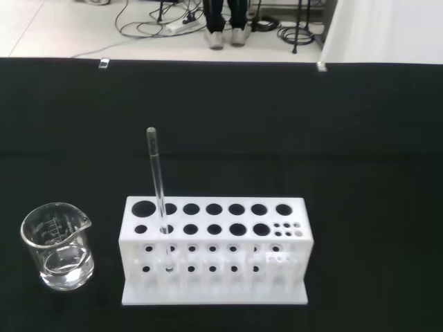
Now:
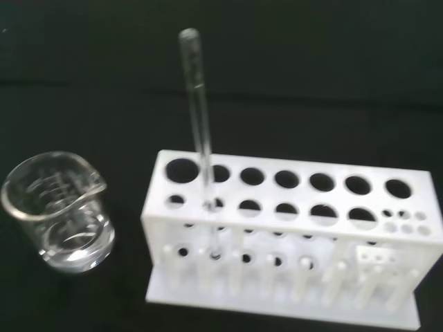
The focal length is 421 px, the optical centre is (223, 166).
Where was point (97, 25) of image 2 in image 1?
[63, 106]
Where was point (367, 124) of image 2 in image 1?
[272, 170]
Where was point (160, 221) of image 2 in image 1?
[130, 244]
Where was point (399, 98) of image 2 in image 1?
[294, 151]
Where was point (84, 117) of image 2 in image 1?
[61, 179]
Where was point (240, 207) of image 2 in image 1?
[184, 229]
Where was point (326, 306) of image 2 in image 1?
[246, 293]
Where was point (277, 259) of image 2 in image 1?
[213, 267]
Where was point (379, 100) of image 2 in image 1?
[280, 153]
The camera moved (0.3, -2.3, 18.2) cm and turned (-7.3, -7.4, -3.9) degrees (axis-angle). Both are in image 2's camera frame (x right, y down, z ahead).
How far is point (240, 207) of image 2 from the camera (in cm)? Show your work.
Same point in image 1: (184, 229)
Lens distortion: small
Corrected for the turn = (184, 229) rotated by (7.3, 7.4, 3.9) degrees = (236, 174)
Disparity in y = 174 - 207 = -33 px
Pixels from centre = 174 - 166 = 8 px
Depth = (focal length * move down - pixels from centre * move ahead) / disparity = (421 * (-2.3) - 8 * 18.2) / (-33) = (-968.3 - 145.6) / (-33) = -1113.9 / (-33) = 33.8 cm
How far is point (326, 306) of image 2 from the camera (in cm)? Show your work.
Same point in image 1: (246, 293)
Lens distortion: small
Corrected for the turn = (246, 293) rotated by (7.3, 7.4, 3.9) degrees = (293, 241)
Disparity in y = 241 - 306 = -65 px
Pixels from centre = 241 - 166 = 75 px
Depth = (focal length * move down - pixels from centre * move ahead) / disparity = (421 * (-2.3) - 75 * 18.2) / (-65) = (-968.3 - 1365) / (-65) = -2333.3 / (-65) = 35.9 cm
